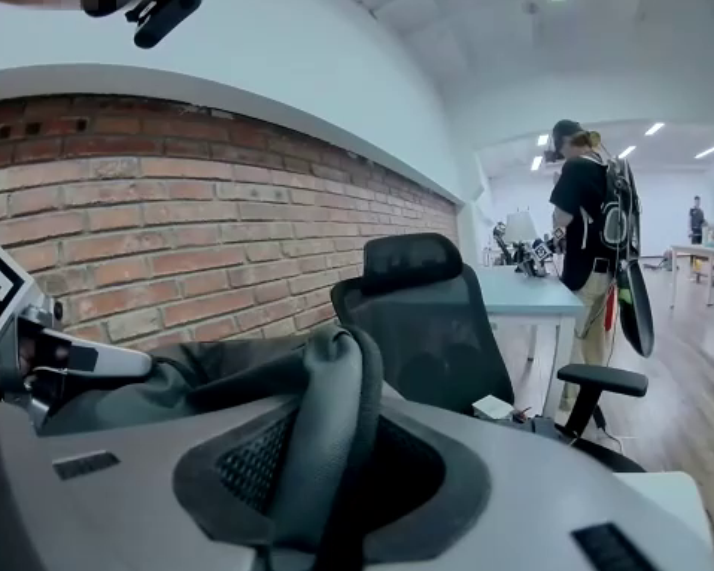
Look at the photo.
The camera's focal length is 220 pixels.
[INFO] distance the black office chair at (436, 318) to point (146, 167): 34.4 inches
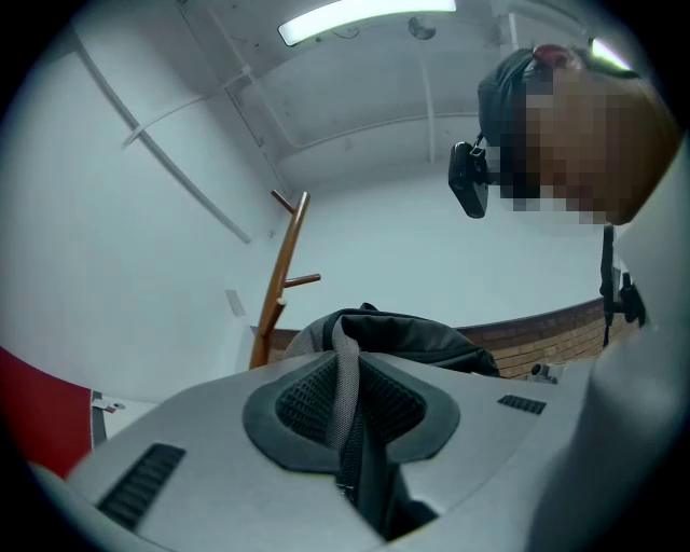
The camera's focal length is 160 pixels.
[INFO] distance point (333, 411) to the coat rack at (284, 281): 11.3 inches
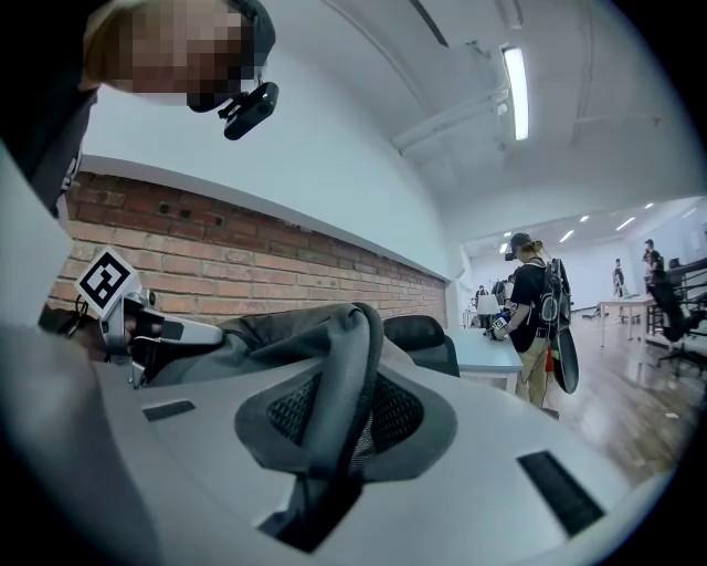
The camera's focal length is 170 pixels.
[INFO] distance point (482, 160) to point (484, 252): 89.2 inches
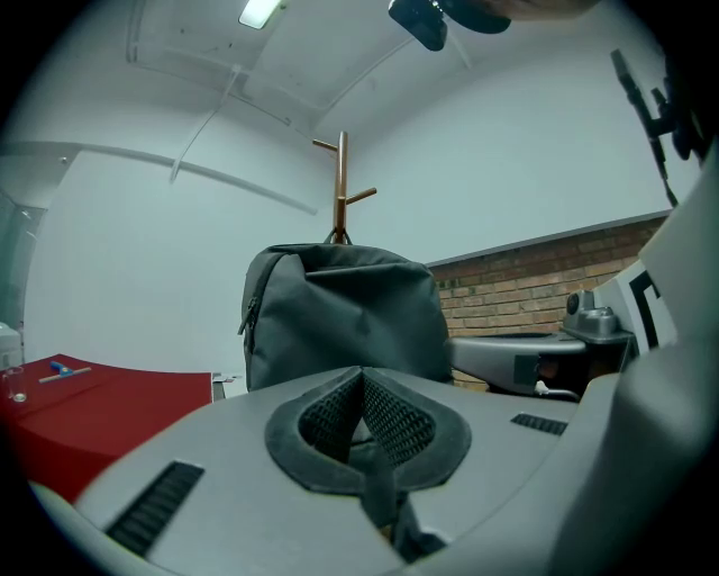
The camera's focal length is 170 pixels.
[INFO] distance the backpack at (344, 315) to point (288, 215): 57.2 inches
